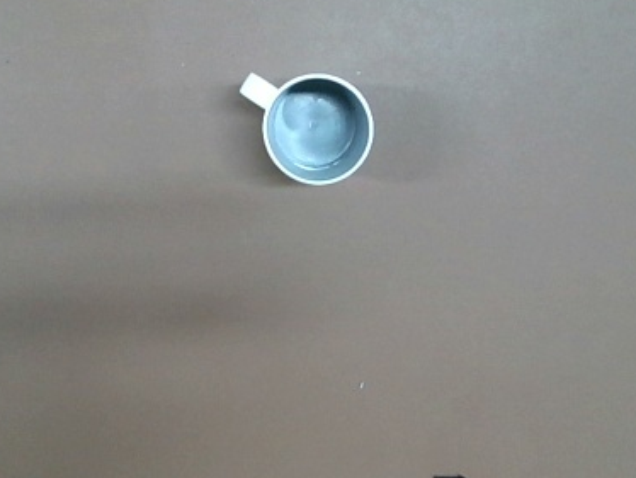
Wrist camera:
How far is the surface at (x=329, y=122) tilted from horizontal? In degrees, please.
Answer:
Roughly 1°
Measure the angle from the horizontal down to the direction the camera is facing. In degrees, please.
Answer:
Roughly 78°
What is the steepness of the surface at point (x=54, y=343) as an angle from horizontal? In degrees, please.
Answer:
Roughly 0°
